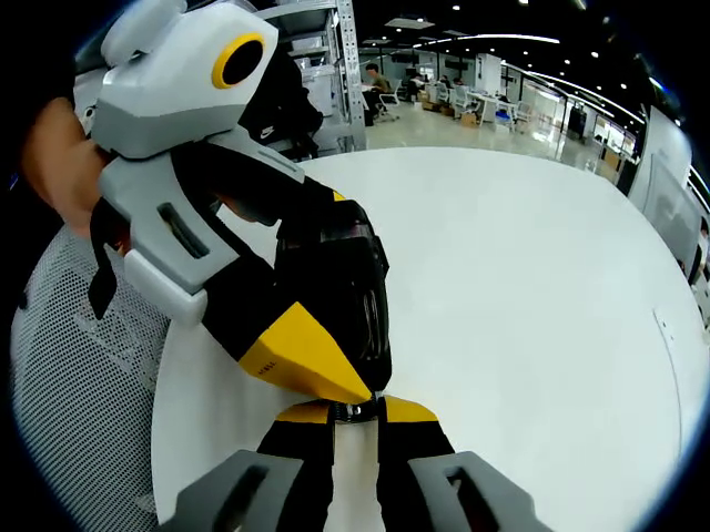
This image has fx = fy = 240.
1. Of the point at (507,223) and the point at (449,284), which one is farther from the camera?
point at (507,223)
2. I'd like to know the distance between the point at (518,381) and the point at (450,374). Use cm. A rough figure will do. Leave out the unit.
5
3. Depth to the point at (427,115), please. Use cm. A rough figure will do. Leave out the unit.
345
4. Estimate the distance from the camera to the point at (518,381). Use cm. A rough figure will do. Leave out the unit.
12
5. Depth estimate for the point at (347,155), please. Use cm. A rough figure will do. Leave out the unit.
39
